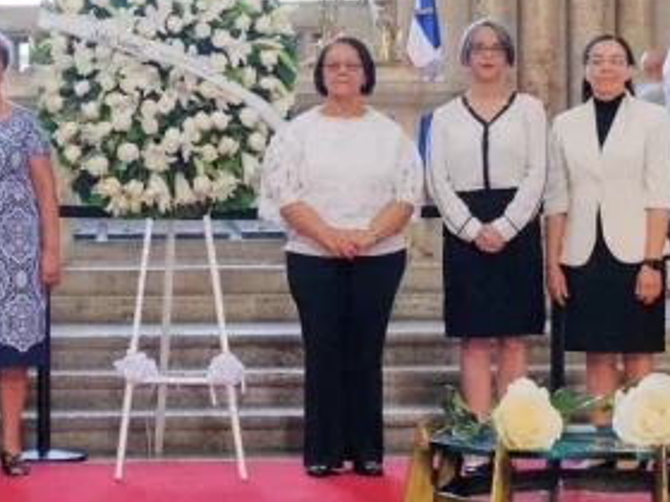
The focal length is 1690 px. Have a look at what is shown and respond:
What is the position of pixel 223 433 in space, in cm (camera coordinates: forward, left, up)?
(646, 43, -70)

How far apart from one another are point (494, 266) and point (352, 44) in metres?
0.87

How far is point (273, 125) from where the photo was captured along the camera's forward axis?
5724mm

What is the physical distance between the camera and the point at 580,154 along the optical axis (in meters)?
5.40

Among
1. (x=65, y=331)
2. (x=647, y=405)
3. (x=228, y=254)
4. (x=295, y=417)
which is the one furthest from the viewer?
(x=228, y=254)

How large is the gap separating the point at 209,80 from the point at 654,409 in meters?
4.09

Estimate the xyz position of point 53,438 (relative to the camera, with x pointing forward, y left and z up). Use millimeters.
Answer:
(6485, 1094, -730)

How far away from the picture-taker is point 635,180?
5.36 meters

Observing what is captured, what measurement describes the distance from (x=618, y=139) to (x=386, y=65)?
653 centimetres

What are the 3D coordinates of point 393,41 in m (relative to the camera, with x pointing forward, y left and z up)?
(12.96, -0.43, 1.57)

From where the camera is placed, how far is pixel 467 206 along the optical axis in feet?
18.1

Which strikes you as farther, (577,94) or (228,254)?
(577,94)

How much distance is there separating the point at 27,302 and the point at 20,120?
24.1 inches

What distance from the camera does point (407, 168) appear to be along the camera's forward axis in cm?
565

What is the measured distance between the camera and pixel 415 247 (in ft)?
32.8

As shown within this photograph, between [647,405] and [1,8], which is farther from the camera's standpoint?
[1,8]

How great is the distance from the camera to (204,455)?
6407mm

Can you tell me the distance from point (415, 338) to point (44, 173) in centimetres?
225

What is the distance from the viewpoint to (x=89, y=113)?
18.5 feet

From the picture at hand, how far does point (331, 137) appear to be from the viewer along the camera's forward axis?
5599mm

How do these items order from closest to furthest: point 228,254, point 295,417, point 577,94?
point 295,417 < point 228,254 < point 577,94

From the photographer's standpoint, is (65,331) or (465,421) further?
(65,331)

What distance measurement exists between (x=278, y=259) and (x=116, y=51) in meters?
4.83
